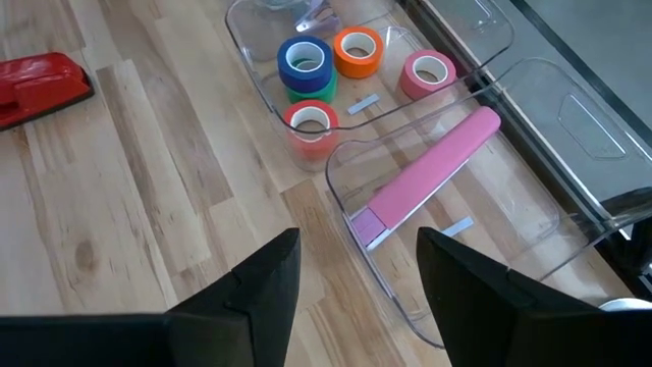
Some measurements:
The front-to-back separation from the pink stapler seen at (423, 177) back to point (373, 158) is 8.2 cm.
Measured from the camera, point (156, 291) is 31.6 cm away.
Point (470, 188) appears at a camera distance of 37.3 cm.
